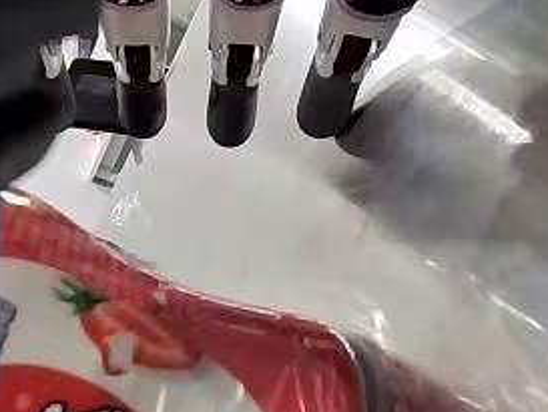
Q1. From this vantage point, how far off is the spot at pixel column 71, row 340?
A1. approx. 0.097 m

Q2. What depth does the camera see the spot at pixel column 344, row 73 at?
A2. approx. 0.150 m

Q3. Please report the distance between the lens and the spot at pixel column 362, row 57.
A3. approx. 0.147 m

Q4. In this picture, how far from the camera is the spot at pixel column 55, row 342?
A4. approx. 0.096 m

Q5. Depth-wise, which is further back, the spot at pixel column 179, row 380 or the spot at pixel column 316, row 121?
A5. the spot at pixel column 316, row 121

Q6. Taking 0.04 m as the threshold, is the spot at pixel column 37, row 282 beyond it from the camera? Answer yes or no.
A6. yes

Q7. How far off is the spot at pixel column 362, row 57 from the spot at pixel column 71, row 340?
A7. approx. 0.092 m

